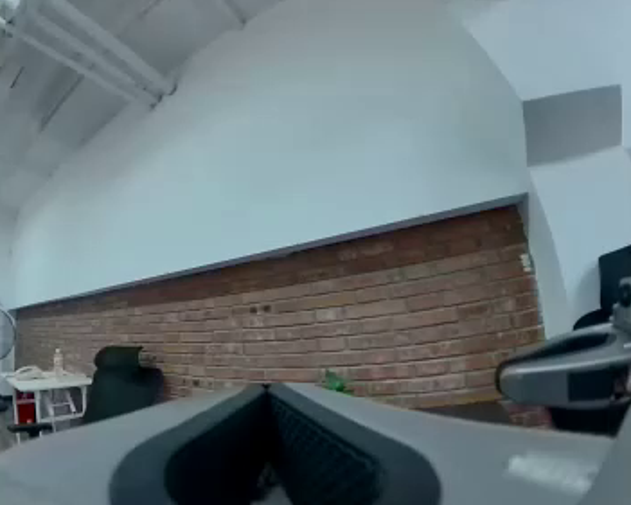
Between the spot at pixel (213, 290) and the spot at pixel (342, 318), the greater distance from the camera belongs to the spot at pixel (213, 290).
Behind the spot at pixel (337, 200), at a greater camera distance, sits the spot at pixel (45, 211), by 1.10 m.
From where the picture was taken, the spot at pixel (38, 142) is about 1.80 m away.
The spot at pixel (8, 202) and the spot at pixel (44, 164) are 1.42 m apart.
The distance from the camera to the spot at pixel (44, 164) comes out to 2.10 m.
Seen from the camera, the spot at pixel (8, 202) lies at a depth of 2.39 m.
